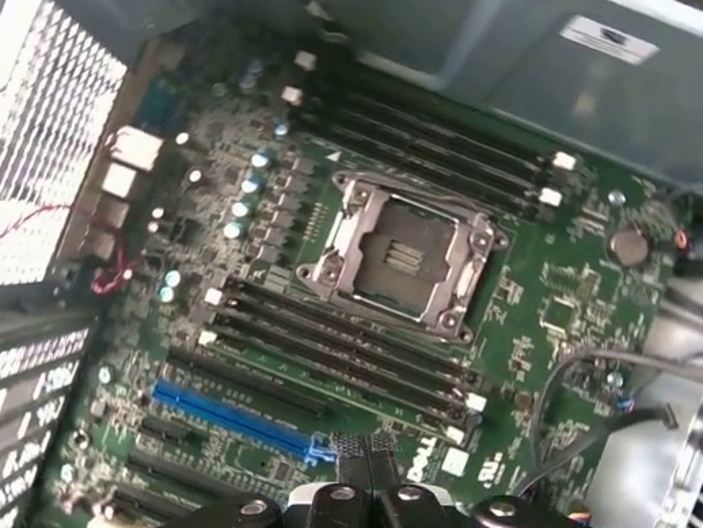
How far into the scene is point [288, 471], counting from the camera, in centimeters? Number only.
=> 29.8
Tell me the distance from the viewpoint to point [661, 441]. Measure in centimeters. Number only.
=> 31.4
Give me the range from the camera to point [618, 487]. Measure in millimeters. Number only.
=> 314
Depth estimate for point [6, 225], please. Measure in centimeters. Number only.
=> 21.1
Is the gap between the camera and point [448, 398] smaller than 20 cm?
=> no
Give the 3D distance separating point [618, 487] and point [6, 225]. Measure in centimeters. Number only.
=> 34.4
